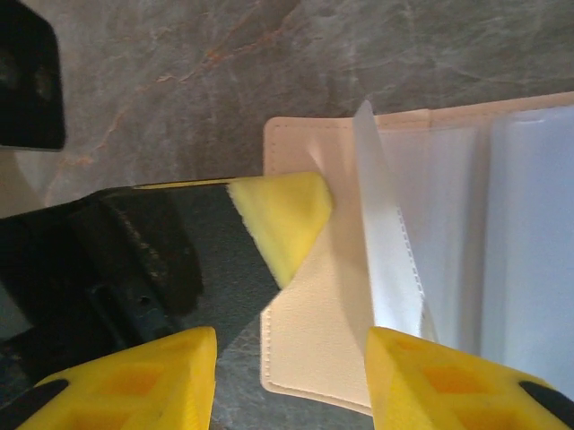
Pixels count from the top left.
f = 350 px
fingertips—the wallet @ [316, 324] distance?
Answer: Estimated at 4.8 centimetres.
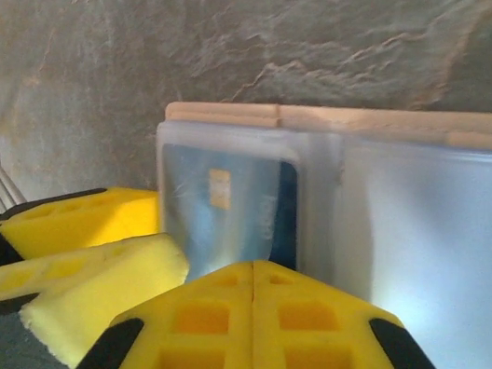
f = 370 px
fingertips—the blue credit card @ [229, 203] distance?
Answer: Estimated at 2.2 centimetres.
